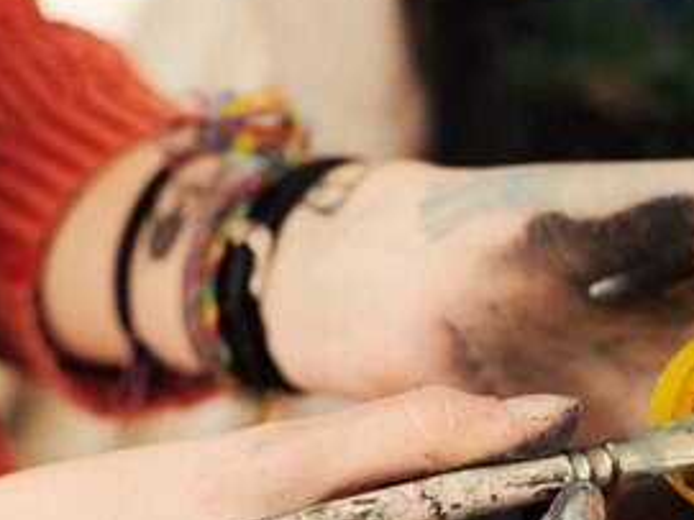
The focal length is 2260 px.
Q1. What's the depth to the black leather bracelet at <244, 270>? No need to be exact. Write numbers in words.
A1. Fifty-five centimetres

